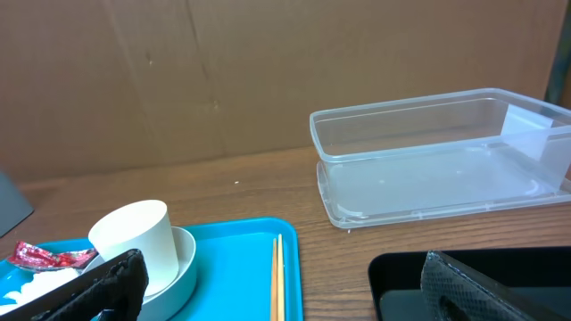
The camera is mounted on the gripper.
Q: To centre the black tray near x=532, y=270, which direction would be counterproductive to pan, left or right?
A: left
Q: If I'm facing the camera, should I look to my left or right of the red wrapper near x=32, y=259 to find the small white cup near x=137, y=218?
A: left
Q: When the red wrapper near x=32, y=259 and the small white cup near x=137, y=218 are slid together sideways, which edge of the red wrapper near x=32, y=259 makes contact, left or right?
A: right
Q: Would pulling the black tray near x=532, y=270 to the left bring it closer to the centre of the photo?
A: yes
